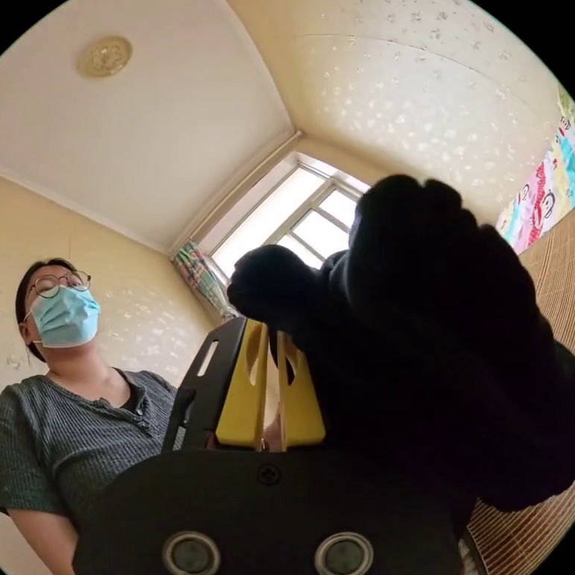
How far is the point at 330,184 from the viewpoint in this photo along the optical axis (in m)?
2.429

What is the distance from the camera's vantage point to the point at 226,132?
6.552 feet

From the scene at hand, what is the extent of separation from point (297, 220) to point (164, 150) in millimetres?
1658

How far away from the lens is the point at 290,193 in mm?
2600

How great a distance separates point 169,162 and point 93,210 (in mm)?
930

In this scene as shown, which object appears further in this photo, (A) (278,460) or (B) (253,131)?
(B) (253,131)

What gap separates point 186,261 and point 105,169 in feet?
4.601

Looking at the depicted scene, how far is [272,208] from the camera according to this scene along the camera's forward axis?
2.619 meters

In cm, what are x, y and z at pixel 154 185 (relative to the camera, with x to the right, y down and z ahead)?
(-139.0, -114.5, 183.8)

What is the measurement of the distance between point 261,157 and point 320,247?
4.915ft

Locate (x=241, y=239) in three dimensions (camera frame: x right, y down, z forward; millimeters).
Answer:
(-586, -623, 2619)

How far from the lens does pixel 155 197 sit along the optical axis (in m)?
1.941

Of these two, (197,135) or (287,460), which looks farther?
(197,135)

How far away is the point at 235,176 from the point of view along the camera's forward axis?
8.239ft

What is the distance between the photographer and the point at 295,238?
2387 millimetres

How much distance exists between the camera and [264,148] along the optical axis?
2494 millimetres

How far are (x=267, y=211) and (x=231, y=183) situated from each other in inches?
23.81

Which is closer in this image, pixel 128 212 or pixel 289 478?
pixel 289 478

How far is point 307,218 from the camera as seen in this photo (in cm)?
244.5

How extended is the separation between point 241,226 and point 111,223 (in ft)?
5.214

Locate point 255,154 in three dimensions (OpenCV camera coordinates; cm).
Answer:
(-38.1, -176.5, 248.1)
